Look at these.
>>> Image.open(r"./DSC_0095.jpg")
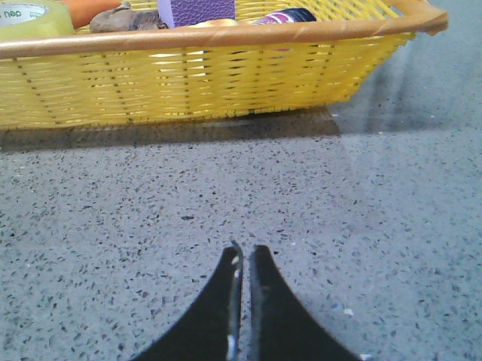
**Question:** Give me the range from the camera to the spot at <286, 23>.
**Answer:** 19.2 cm

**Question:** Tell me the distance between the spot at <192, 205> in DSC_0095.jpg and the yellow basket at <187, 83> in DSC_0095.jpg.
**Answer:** 7.4 cm

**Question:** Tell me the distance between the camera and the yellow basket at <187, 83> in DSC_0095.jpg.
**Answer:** 21.9 cm

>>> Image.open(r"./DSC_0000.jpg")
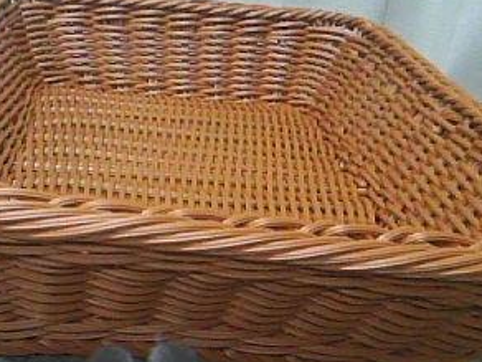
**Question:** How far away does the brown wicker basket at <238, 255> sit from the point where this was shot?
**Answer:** 21.5 cm

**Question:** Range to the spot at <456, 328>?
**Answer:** 25.7 cm

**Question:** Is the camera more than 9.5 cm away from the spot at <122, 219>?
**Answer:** yes

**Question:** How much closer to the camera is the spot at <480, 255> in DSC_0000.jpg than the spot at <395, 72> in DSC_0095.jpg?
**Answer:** 11.4 cm

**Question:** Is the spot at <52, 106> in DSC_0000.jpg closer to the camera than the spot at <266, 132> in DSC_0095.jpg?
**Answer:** no

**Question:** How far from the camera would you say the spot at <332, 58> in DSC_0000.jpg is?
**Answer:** 52.0 cm

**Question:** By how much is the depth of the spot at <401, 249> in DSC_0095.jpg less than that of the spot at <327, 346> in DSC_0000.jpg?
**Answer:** 8.6 cm

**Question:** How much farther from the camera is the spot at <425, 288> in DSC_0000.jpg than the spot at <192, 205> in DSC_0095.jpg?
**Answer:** 3.3 cm

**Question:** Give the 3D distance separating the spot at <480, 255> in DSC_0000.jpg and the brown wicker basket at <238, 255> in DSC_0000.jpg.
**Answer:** 6.4 cm

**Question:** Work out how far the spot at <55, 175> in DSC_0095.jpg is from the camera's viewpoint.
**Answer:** 22.1 cm

